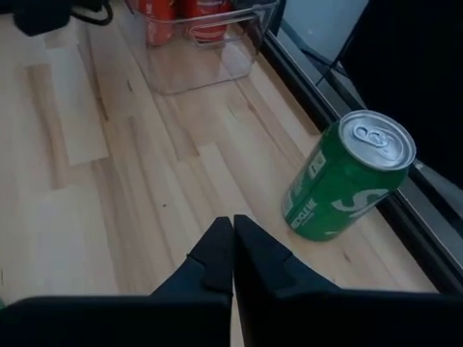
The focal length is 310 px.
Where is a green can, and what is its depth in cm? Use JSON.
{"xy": [361, 158], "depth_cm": 20.7}
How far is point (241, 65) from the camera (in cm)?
41.0
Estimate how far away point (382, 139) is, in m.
0.22
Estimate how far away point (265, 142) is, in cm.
36.7
